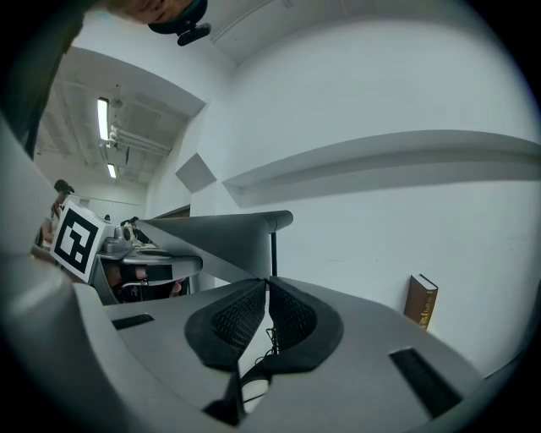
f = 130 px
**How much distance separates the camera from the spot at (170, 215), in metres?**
Roughly 1.758m.

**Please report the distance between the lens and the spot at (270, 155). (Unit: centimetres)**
Estimated at 55.5cm.

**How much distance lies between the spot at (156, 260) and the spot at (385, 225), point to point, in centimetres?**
Roughly 65.3cm.

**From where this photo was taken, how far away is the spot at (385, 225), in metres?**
Depth: 0.405m.

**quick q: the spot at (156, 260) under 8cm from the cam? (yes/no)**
no

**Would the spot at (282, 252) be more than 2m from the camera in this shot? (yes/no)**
no

